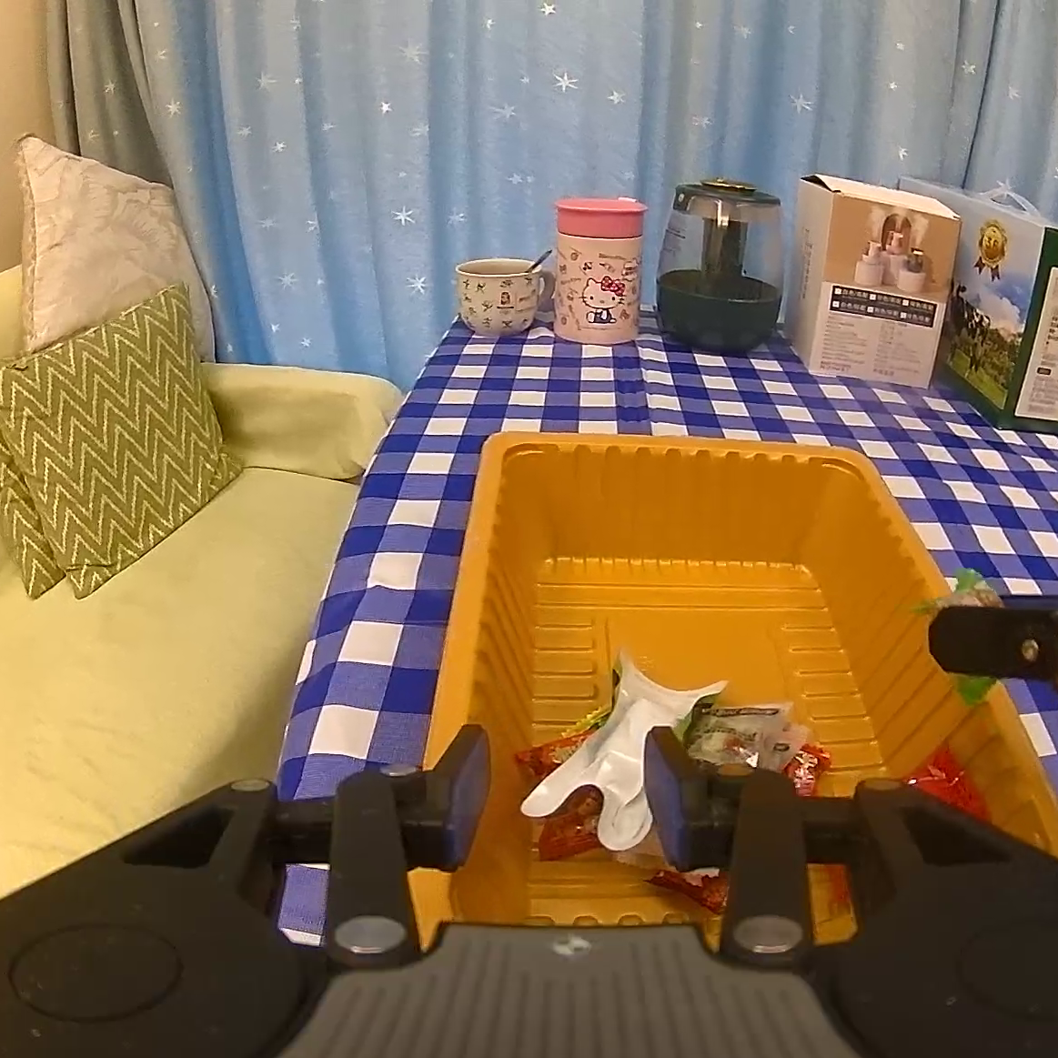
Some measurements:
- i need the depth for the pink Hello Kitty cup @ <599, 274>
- 59.4cm.
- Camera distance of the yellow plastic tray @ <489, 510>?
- 29.8cm.
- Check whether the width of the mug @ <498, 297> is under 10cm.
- Yes.
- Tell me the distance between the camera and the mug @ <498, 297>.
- 61.3cm.
